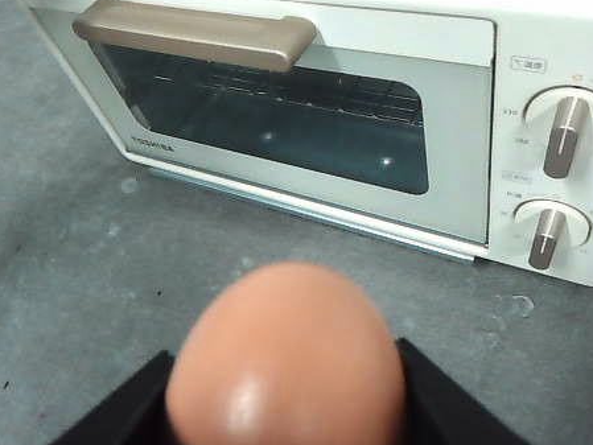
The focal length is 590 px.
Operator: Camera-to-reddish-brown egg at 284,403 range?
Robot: 3.6 in
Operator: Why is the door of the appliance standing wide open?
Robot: The door of the appliance is in fact closed.
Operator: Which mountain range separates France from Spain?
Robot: The Pyrenees separate France from Spain.
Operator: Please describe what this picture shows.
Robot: The picture shows a brown egg held in front of the camera by a dark gripper, with a white Toshiba toaster oven resting on a dark grey surface behind it.
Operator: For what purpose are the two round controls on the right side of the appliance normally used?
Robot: Adjusting the cooking settings
